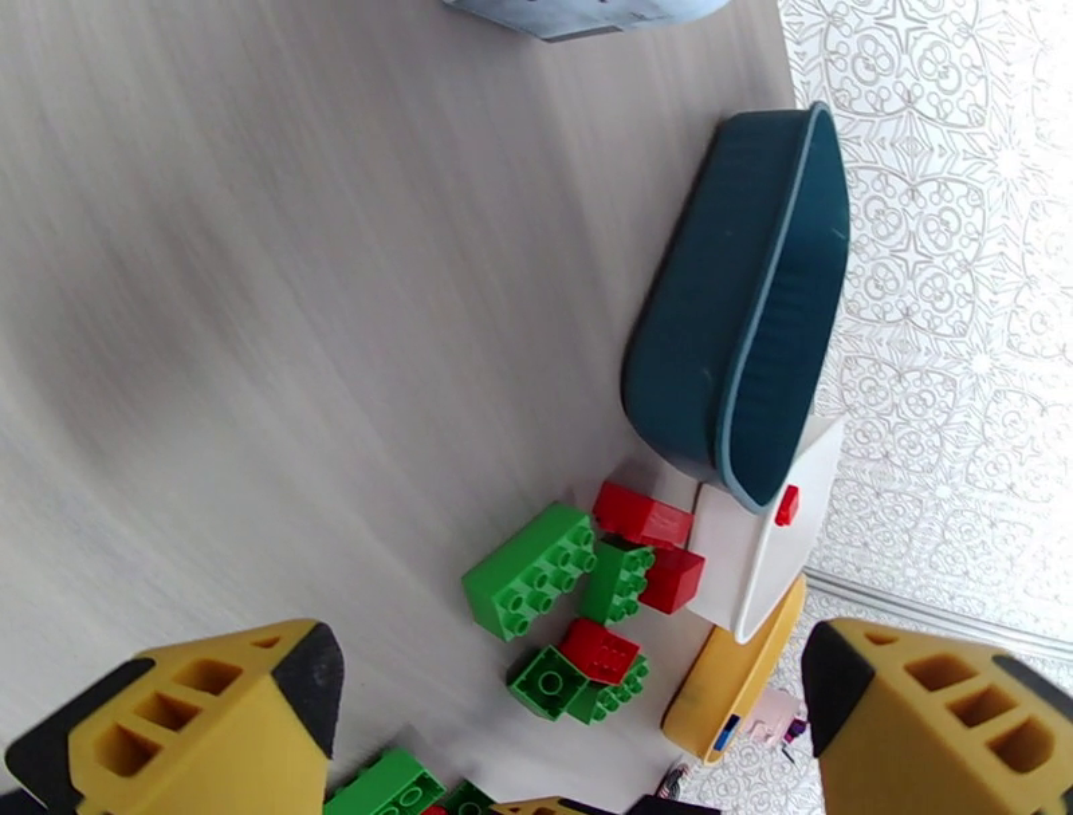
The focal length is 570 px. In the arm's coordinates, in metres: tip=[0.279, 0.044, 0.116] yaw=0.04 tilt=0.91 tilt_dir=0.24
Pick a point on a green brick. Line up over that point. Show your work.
Green brick: at (515, 583)
Going straight down, the gripper lands at: (280, 485)
Offset right in the picture ~ 0.083 m
Offset up in the picture ~ -0.072 m
Picture right, in the arm's axes = (cos(yaw), sin(yaw)) = (cos(0.04), sin(0.04)) = (0.999, 0.040)
Picture up, in the arm's axes = (-sin(yaw), cos(yaw)) = (-0.040, 0.999)
Move = offset right * picture right + offset up * picture up = 0.083 * (0.999, 0.040) + (-0.072) * (-0.040, 0.999) = (0.086, -0.069) m
Target = tip + move = (0.279, 0.044) + (0.086, -0.069) = (0.365, -0.025) m
Distance to move = sqrt(0.086**2 + (-0.069)**2) = 0.110 m
Lined up already (within 0.02 m)? 0.110 >= 0.02, so no
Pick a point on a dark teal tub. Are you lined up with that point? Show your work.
Dark teal tub: at (731, 335)
Going straight down, the gripper lands at: (280, 485)
Offset right in the picture ~ 0.181 m
Offset up in the picture ~ 0.023 m
Picture right, in the arm's axes = (cos(yaw), sin(yaw)) = (cos(0.04), sin(0.04)) = (0.999, 0.040)
Picture up, in the arm's axes = (-sin(yaw), cos(yaw)) = (-0.040, 0.999)
Move = offset right * picture right + offset up * picture up = 0.181 * (0.999, 0.040) + 0.023 * (-0.040, 0.999) = (0.180, 0.030) m
Target = tip + move = (0.279, 0.044) + (0.180, 0.030) = (0.459, 0.074) m
Distance to move = sqrt(0.180**2 + 0.030**2) = 0.182 m
Lined up (within 0.02 m)? 0.182 >= 0.02, so no
